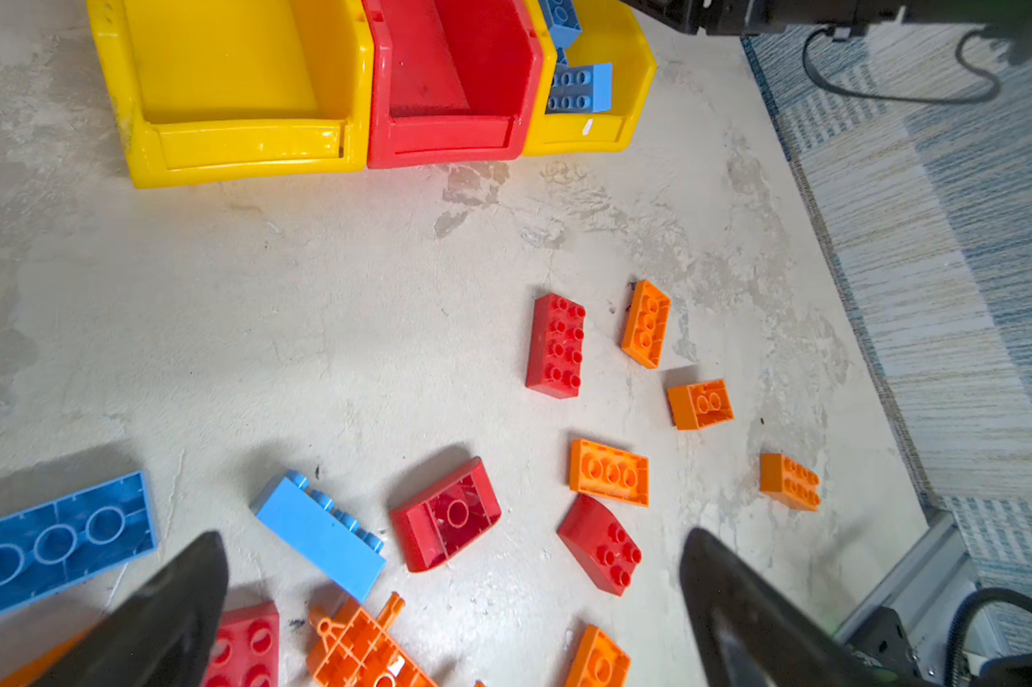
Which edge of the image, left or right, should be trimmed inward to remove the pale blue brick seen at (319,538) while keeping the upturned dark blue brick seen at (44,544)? right
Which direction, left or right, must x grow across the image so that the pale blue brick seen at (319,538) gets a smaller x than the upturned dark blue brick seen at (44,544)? left
